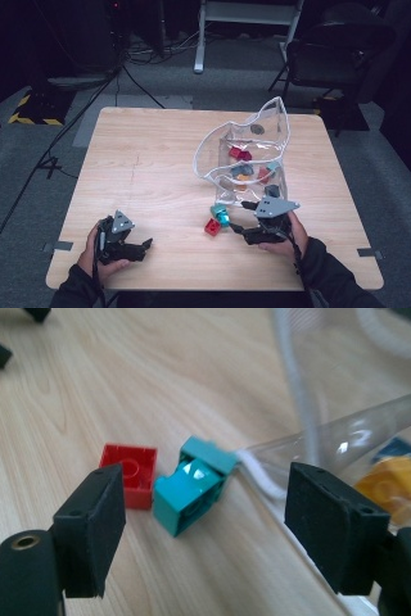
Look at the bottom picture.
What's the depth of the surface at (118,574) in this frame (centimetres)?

about 14.2 centimetres

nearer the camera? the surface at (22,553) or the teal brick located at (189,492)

the surface at (22,553)

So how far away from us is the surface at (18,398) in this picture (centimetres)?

about 20.5 centimetres

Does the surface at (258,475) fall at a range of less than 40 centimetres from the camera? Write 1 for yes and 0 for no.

1

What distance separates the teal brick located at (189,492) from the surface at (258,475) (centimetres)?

about 5.8 centimetres

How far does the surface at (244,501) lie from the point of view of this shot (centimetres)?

about 18.3 centimetres

